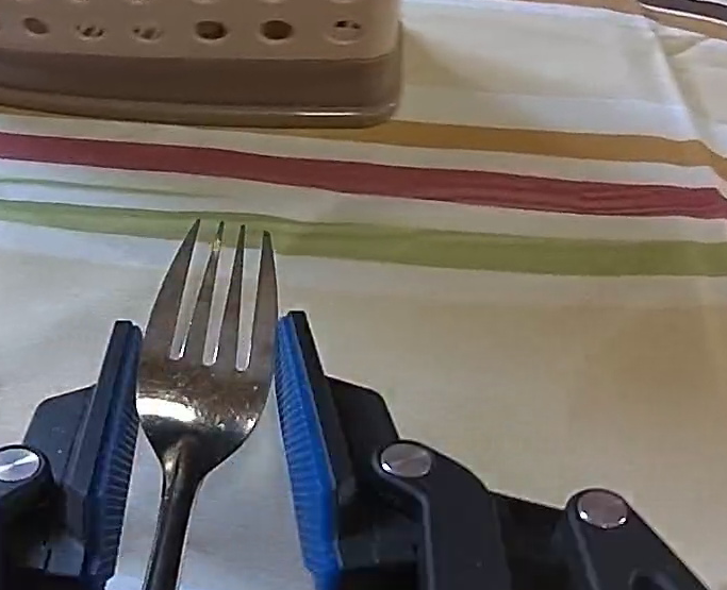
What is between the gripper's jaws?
A metal fork is between the blue-padded jaws, which are close to or touching its sides.
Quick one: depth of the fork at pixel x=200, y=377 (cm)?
11.8
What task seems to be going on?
The gripper seems to be picking up or placing a fork on a table, perhaps to or from the nearby basket.
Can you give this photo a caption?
A black and blue gripper closes around a fork above a striped tablecloth, with a beige perforated container behind it.
